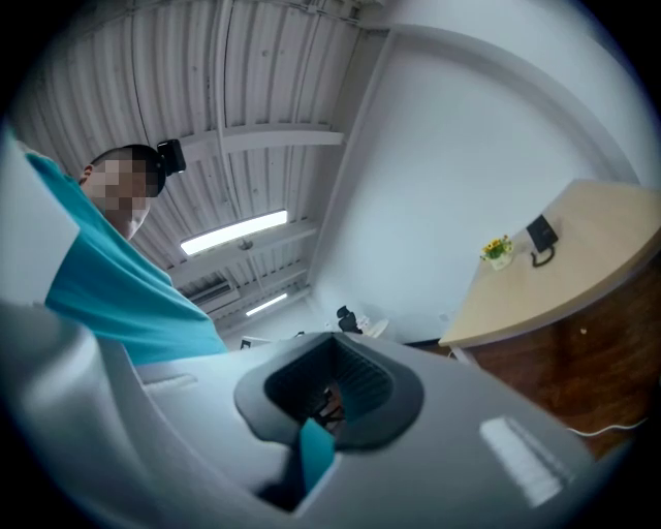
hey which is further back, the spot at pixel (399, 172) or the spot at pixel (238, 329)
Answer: The spot at pixel (238, 329) is deeper.
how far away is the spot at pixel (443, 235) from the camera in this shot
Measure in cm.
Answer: Looks like 119 centimetres.
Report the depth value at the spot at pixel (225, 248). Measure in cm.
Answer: Looks like 204 centimetres.
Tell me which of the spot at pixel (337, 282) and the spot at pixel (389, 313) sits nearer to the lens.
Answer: The spot at pixel (389, 313) is nearer the lens.
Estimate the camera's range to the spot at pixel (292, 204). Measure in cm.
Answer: Roughly 223 centimetres from the viewpoint.
